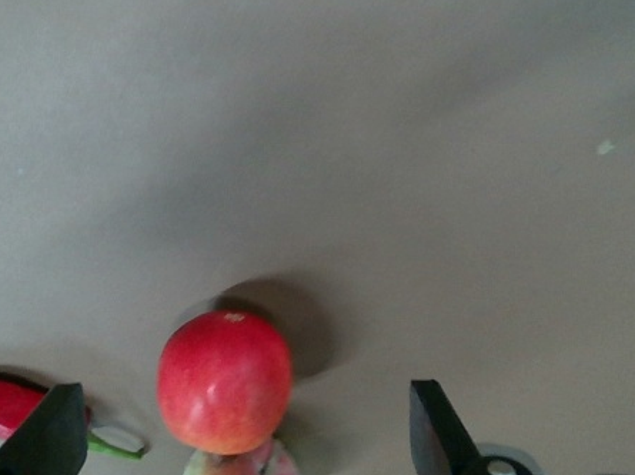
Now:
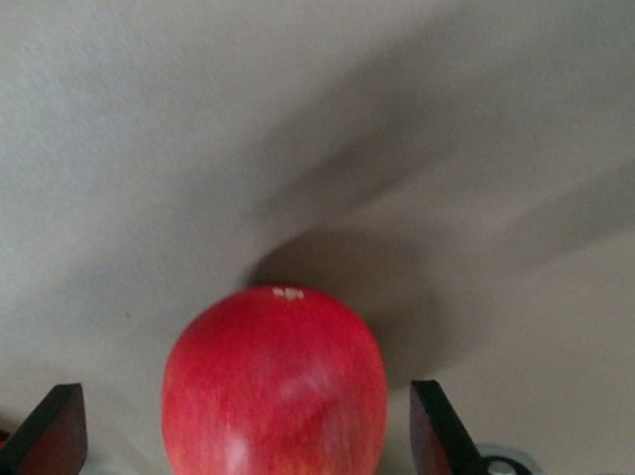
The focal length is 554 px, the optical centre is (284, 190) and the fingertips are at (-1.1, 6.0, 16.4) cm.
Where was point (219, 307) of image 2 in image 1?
[192, 323]
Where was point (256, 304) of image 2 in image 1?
[213, 323]
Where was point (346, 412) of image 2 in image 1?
[258, 386]
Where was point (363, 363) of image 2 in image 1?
[273, 359]
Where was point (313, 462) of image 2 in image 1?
[237, 412]
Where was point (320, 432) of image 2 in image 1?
[242, 396]
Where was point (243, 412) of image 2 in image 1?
[201, 383]
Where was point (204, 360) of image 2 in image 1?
[182, 353]
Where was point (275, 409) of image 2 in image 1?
[219, 382]
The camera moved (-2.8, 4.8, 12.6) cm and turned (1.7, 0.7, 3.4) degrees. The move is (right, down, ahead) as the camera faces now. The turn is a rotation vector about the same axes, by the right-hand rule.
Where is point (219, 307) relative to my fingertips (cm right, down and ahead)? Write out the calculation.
Match in image 1: (192, 323)
Lens distortion: small
Without the rotation = (192, 323) rotated by (-1.7, -0.7, -3.4) degrees = (193, 346)
Parallax in y = 346 - 307 = 39 px
Pixels from centre = 346 - 190 = 156 px
Depth = (focal length · move down - pixels from centre · move ahead) / parallax = (554 · 4.8 - 156 · 12.6) / 39 = (2659.2 - 1965.6) / 39 = 693.6 / 39 = 17.8 cm
Right of the camera = (x - centre x) · depth / focal length = (219 - 284) · 17.8 / 554 = -2.1 cm
Down from the camera = (y - centre y) · depth / focal length = (307 - 190) · 17.8 / 554 = 3.8 cm
Offset = (right, down, depth) - fingertips = (-2.1, 3.8, 17.8) - (-1.1, 6.0, 16.4) = (-1.0, -2.2, 1.4) cm
Would closing now pinch that exact spot? no
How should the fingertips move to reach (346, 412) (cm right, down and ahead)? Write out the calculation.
Match in image 1: (258, 386)
Lens distortion: small
Without the rotation = (258, 386) rotated by (-1.7, -0.7, -3.4) degrees = (263, 406)
Parallax in x = 263 - 346 = -83 px
Pixels from centre = 263 - 284 = -21 px
Depth = (focal length · move right - pixels from centre · move ahead) / parallax = (554 · (-2.8) - (-21) · 12.6) / (-83) = (-1551.2 - (-264.6)) / (-83) = -1286.6 / (-83) = 15.5 cm
Right of the camera = (x - centre x) · depth / focal length = (346 - 284) · 15.5 / 554 = 1.7 cm
Down from the camera = (y - centre y) · depth / focal length = (412 - 190) · 15.5 / 554 = 6.2 cm
Offset = (right, down, depth) - fingertips = (1.7, 6.2, 15.5) - (-1.1, 6.0, 16.4) = (2.8, 0.2, -0.9) cm
Would closing now pinch that exact spot? maybe
